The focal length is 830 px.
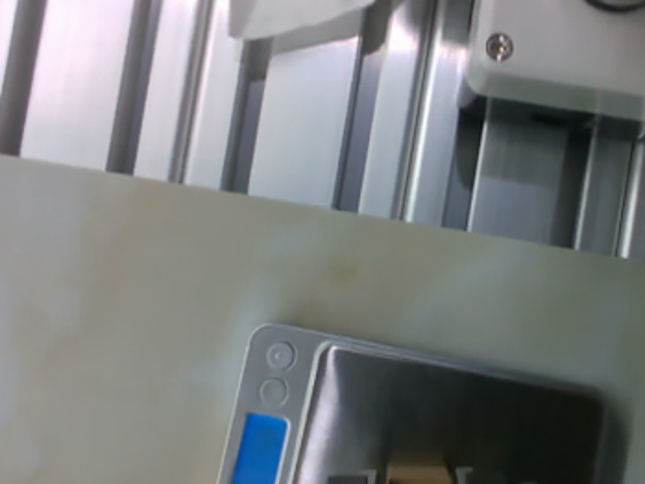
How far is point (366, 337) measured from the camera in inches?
11.45

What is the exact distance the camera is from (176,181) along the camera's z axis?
0.990ft

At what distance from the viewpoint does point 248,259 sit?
0.296m

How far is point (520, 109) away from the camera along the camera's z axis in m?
0.272

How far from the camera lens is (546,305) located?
11.26 inches

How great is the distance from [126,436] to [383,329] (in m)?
0.095

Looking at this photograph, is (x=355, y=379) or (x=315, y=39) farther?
(x=315, y=39)

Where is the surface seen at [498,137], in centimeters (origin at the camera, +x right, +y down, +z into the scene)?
(6.2, -3.7, 29.2)

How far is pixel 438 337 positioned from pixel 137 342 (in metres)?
0.104

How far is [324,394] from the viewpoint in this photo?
0.279 meters

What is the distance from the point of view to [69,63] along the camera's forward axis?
30.6 cm

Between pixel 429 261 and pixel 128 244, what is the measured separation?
10.4cm

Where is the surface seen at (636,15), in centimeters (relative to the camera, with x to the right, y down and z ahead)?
(8.6, -6.2, 22.2)

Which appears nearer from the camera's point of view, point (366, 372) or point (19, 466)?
point (366, 372)

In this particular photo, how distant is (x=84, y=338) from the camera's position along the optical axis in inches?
11.79

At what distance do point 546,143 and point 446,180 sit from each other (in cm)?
3.8

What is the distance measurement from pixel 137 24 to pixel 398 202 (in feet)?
0.360

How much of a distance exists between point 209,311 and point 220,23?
101 millimetres

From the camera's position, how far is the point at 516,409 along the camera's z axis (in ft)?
0.891

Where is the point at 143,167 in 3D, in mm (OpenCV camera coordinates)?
(-62, -26, 303)

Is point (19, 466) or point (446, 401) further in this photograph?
point (19, 466)
